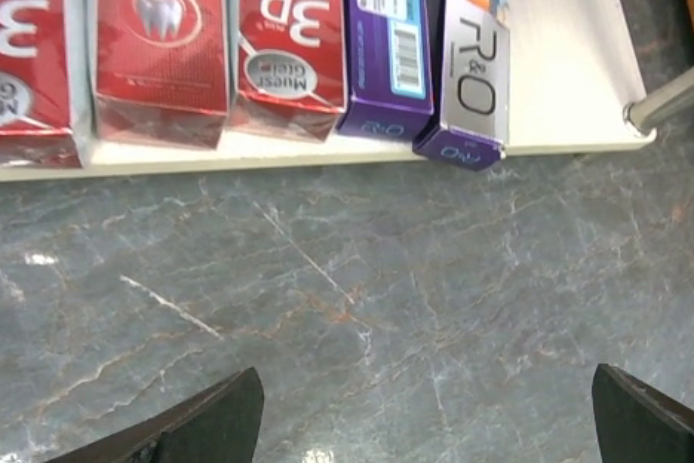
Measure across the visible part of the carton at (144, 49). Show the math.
Real span ≈ 5.8 cm
Endpoints: (91, 51), (226, 48)
Span in pixels = √((226 − 91)² + (51 − 48)²) = 135 px
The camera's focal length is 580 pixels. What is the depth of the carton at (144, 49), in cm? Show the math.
Distance = focal length × real span / span in pixels = 580 × 5.8 / 135 = 24.9 cm
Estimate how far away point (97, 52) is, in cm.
25.3
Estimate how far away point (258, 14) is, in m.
0.293
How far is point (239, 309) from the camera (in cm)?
36.4
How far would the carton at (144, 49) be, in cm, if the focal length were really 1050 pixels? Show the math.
Distance = focal length × real span / span in pixels = 1050 × 5.8 / 135 = 45.1 cm
